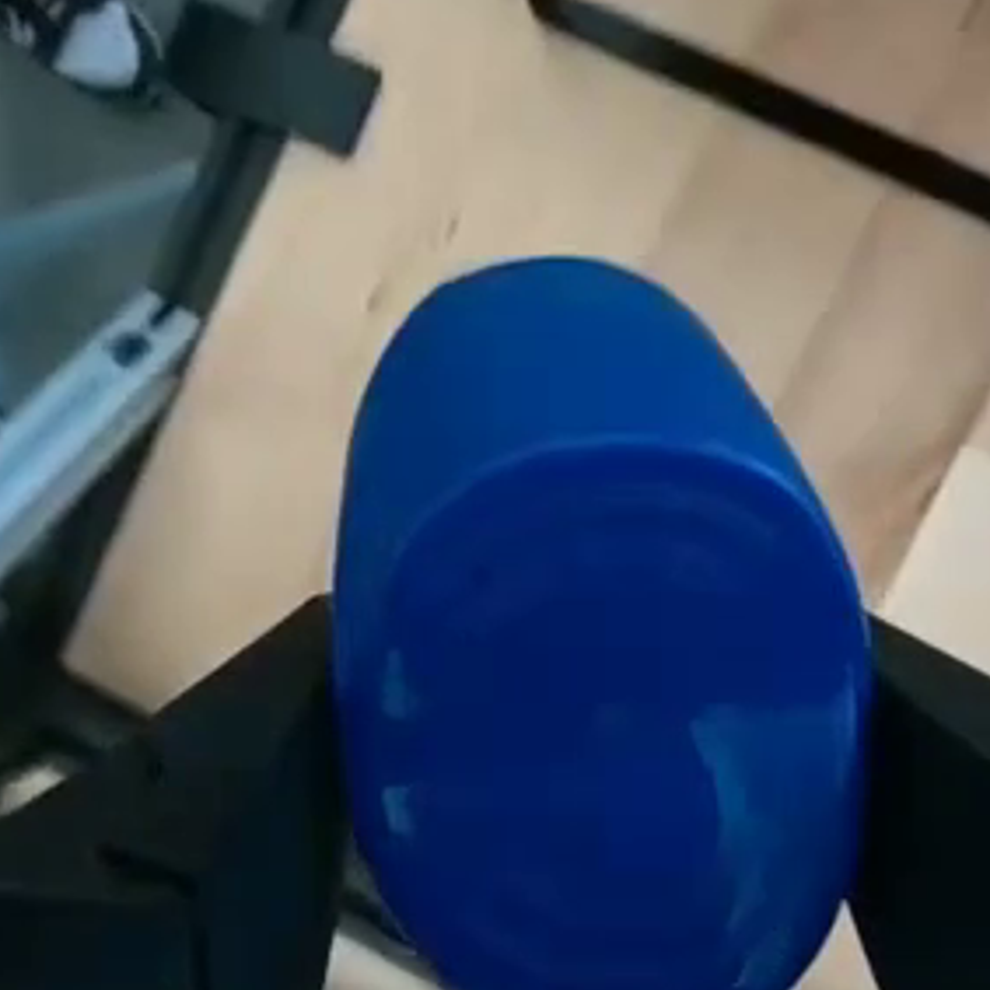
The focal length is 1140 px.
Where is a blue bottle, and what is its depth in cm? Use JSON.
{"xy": [599, 666], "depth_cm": 7.9}
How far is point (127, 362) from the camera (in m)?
0.31
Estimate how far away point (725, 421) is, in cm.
8.3
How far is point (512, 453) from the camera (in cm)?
7.7
